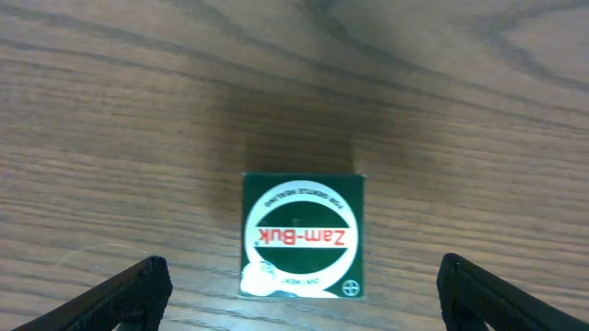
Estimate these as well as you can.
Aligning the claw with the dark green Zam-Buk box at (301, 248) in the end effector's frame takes 0.3 centimeters right and 2.9 centimeters down.
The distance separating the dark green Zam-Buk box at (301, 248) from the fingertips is 5.2 centimeters.
